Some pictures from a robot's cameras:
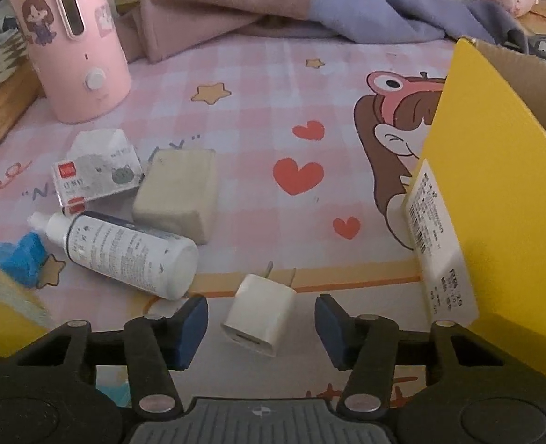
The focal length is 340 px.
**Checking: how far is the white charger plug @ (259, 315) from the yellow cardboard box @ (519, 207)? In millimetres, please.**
Best guess: 114 millimetres.

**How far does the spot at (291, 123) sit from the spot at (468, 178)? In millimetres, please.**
I'd say 164 millimetres.

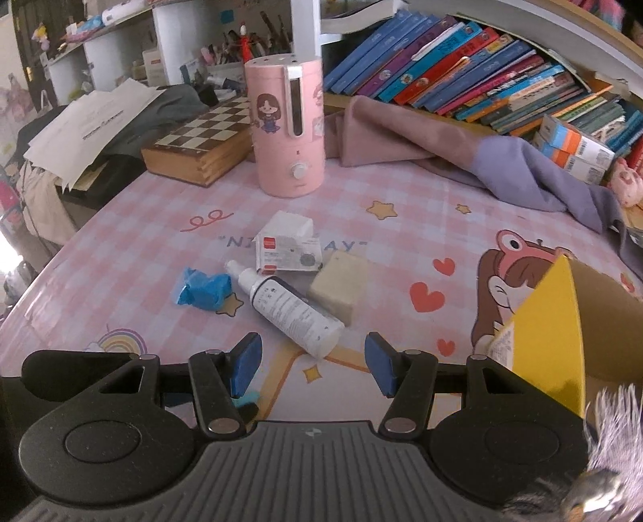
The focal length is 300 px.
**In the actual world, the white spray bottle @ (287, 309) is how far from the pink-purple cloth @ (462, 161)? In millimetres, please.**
Around 311 millimetres.

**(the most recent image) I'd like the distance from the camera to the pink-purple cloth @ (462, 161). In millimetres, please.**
I'd say 350 millimetres.

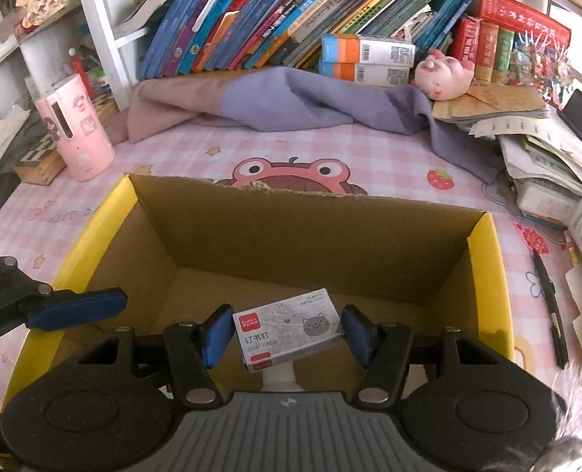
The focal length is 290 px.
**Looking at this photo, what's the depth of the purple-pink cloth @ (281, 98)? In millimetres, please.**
Looks like 395 millimetres.

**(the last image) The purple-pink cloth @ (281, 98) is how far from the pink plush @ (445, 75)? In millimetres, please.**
Around 250 millimetres.

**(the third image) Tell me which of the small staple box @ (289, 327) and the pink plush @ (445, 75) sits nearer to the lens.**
The nearer one is the small staple box.

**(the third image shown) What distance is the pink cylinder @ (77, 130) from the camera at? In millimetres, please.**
I'd estimate 325 millimetres.

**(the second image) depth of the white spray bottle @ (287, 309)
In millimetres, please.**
I'd say 221 millimetres.

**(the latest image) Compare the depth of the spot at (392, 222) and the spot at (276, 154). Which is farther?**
The spot at (276, 154) is more distant.

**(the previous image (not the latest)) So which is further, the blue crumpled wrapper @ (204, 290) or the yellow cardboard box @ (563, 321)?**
That would be the blue crumpled wrapper.

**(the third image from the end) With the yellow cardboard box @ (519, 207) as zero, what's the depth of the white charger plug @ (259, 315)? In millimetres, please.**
The gap is 54 millimetres.

